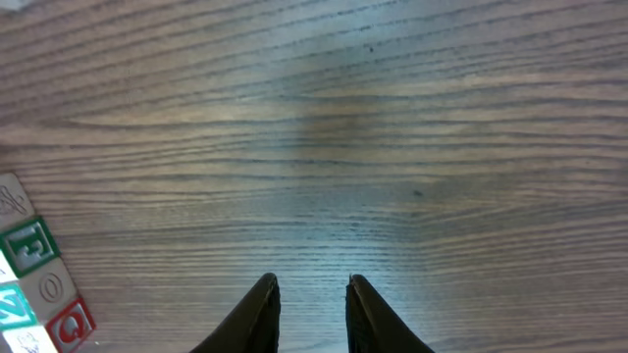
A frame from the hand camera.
(1) how much do we shift the wrist sideways to center the fingers on the pale block near (16, 207)
Solution: About 19 centimeters to the left.
(2) Robot, how far forward along the tool axis is the pale block near (16, 207) from your fingertips?
Solution: Roughly 10 centimeters ahead of the tips.
